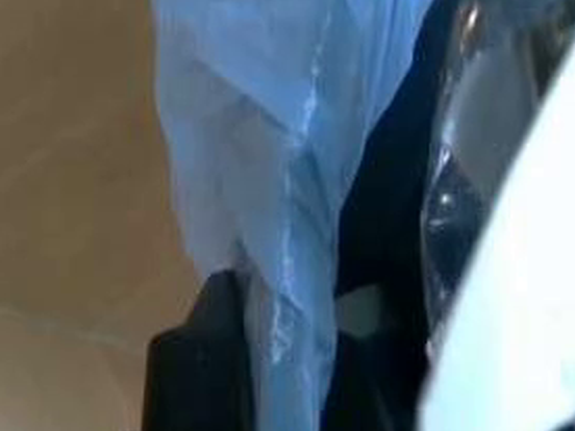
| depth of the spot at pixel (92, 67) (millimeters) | 703 |
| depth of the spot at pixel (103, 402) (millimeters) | 596 |
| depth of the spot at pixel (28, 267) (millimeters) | 614 |
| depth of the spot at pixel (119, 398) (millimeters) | 603 |
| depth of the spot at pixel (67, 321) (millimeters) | 610 |
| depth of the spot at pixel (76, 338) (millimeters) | 608 |
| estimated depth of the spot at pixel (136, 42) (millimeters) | 721 |
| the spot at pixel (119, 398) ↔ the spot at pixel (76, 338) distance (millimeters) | 59 |
